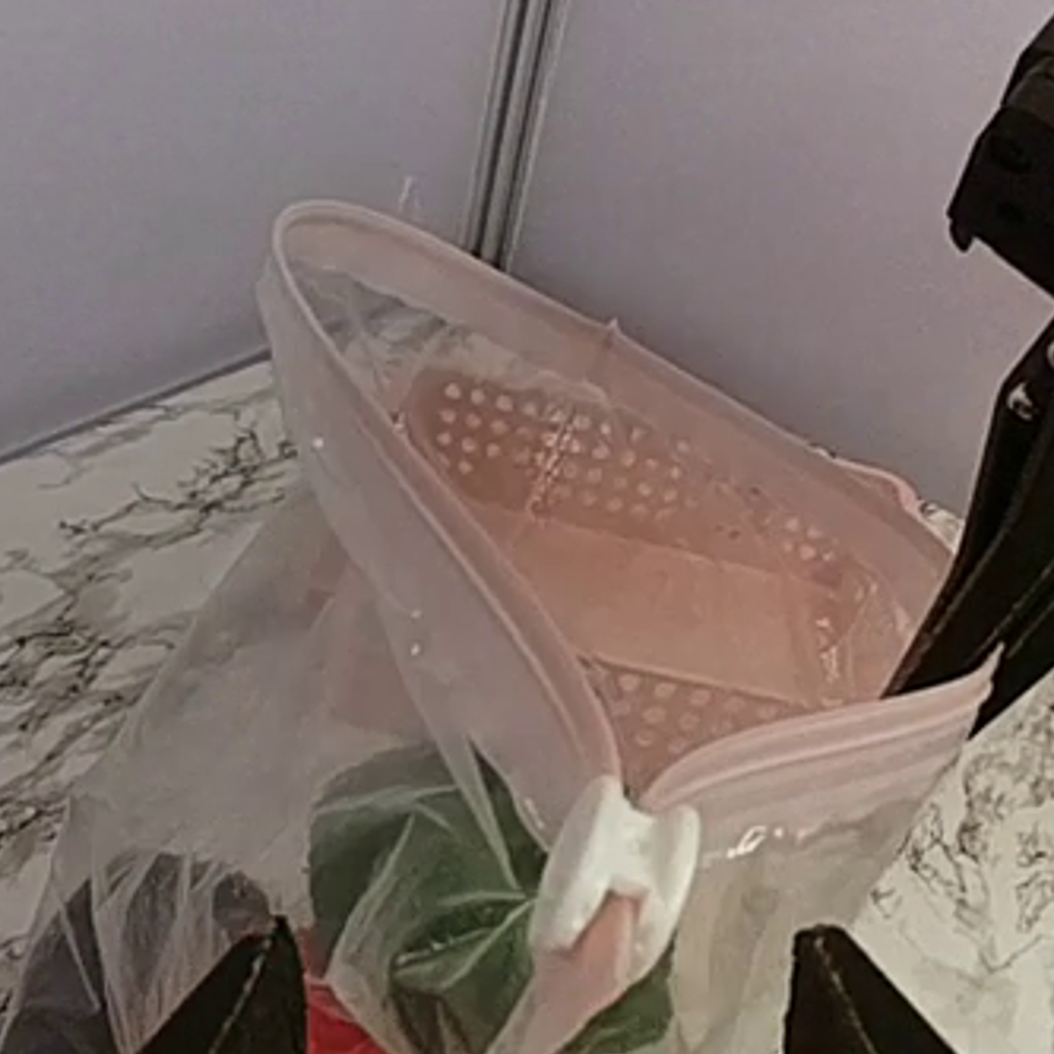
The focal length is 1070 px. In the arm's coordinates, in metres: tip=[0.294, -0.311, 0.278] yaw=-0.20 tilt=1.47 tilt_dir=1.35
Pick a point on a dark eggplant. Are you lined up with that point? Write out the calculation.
Dark eggplant: at (90, 1014)
Spot straight below the gripper: below the image
Error right in the image: about -0.107 m
Error up in the image: about 0.114 m
Image right, in the arm's axes = (cos(yaw), sin(yaw)) = (cos(-0.20), sin(-0.20)) = (0.980, -0.199)
Image up, in the arm's axes = (-sin(yaw), cos(yaw)) = (0.199, 0.980)
Move = error right * image right + error up * image up = -0.107 * (0.980, -0.199) + 0.114 * (0.199, 0.980) = (-0.082, 0.133) m
New position = tip + move = (0.294, -0.311) + (-0.082, 0.133) = (0.212, -0.178) m
Length of the move = sqrt((-0.082)^2 + 0.133^2) = 0.156 m
Lined up (within 0.02 m)? 0.156 >= 0.02, so no
